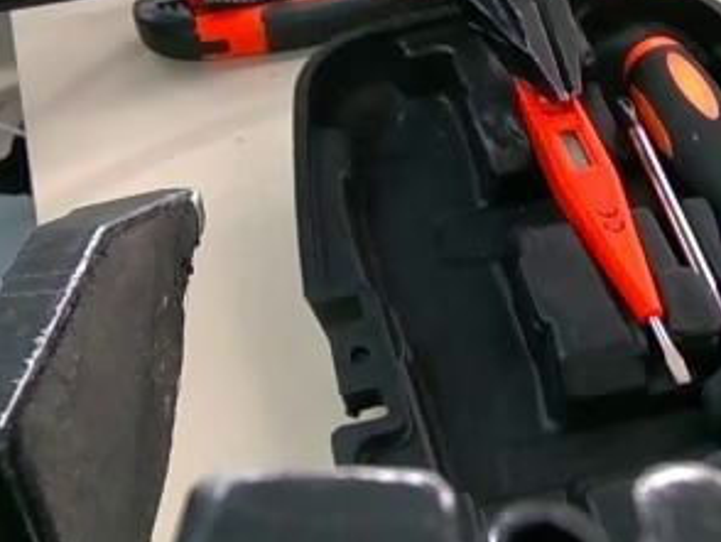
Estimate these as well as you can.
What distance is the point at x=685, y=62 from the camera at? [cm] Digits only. 27.9
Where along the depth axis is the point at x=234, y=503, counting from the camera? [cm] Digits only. 5.6
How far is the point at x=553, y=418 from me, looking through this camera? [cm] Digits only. 23.2
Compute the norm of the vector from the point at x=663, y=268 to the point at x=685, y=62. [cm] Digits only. 7.4
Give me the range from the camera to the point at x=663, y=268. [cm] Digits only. 24.2
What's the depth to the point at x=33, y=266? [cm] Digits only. 7.7
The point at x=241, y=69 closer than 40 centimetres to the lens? yes
